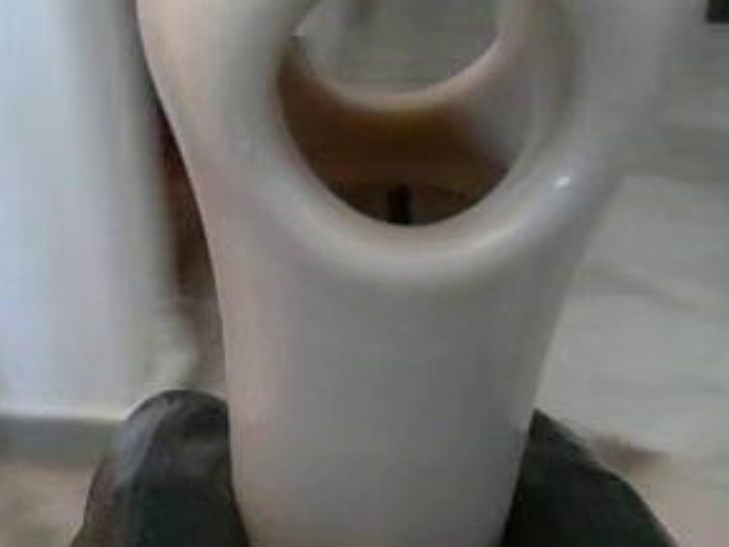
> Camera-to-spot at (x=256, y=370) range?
6.6 cm.
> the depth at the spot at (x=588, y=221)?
6.5 cm.
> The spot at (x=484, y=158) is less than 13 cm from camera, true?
Yes.
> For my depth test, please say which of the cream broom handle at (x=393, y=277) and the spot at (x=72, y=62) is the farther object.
The spot at (x=72, y=62).
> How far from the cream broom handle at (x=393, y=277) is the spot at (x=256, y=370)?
1.3 cm.
